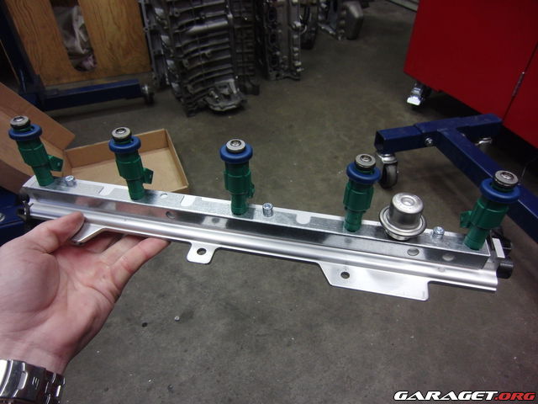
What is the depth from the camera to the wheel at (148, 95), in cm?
140.0
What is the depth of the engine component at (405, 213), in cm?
28.0
